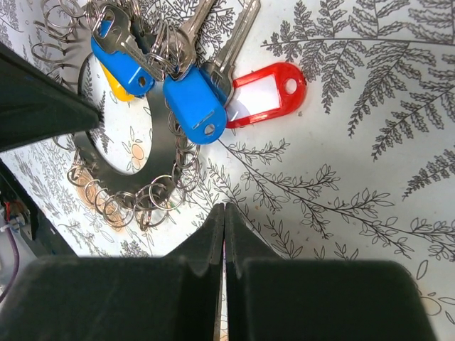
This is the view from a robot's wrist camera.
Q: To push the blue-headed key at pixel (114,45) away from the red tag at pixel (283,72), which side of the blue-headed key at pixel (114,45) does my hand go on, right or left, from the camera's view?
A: right
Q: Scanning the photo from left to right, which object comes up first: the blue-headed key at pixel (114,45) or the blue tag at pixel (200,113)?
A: the blue-headed key
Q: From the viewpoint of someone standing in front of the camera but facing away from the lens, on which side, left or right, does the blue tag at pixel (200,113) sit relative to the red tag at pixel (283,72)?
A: left
